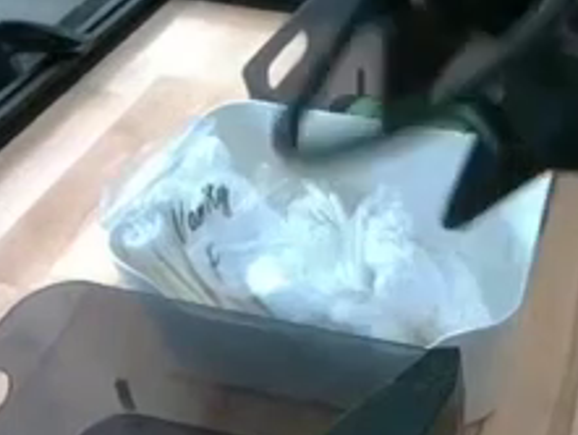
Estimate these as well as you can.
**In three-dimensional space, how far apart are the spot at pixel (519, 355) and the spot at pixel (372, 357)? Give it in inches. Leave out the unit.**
4.4

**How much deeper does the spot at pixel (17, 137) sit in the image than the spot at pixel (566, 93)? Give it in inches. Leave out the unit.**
14.2

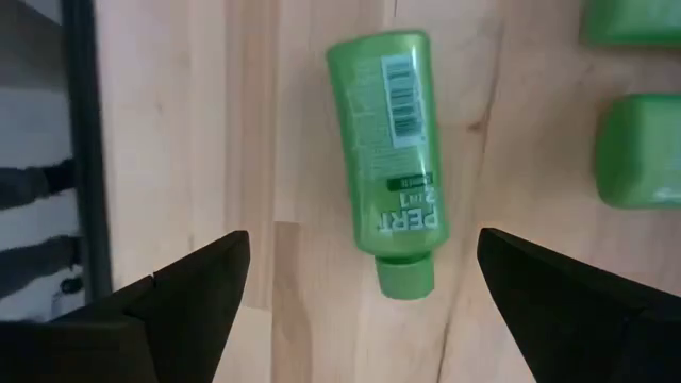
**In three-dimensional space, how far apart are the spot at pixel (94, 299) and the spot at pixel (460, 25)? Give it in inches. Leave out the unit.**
9.3

